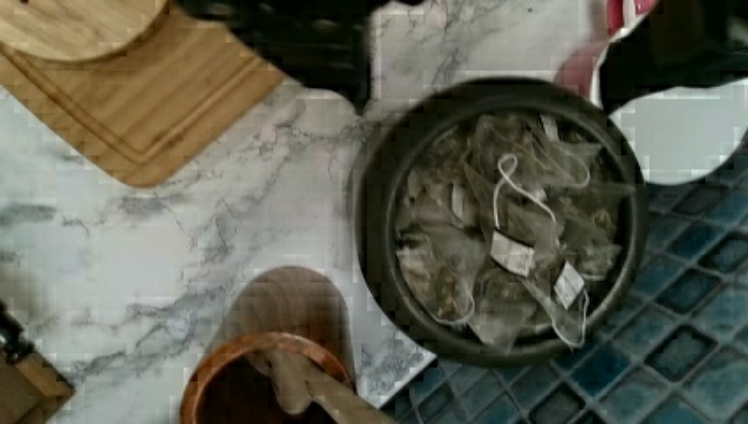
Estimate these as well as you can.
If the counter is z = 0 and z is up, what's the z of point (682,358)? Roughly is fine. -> ~6 inches
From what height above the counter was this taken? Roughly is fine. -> ~16 inches
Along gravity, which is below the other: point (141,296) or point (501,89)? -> point (141,296)
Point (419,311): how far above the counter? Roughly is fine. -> ~6 inches
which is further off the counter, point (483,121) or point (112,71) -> point (483,121)
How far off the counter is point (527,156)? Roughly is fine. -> ~6 inches
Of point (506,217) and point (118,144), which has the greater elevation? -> point (506,217)
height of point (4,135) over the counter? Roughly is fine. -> ~0 inches
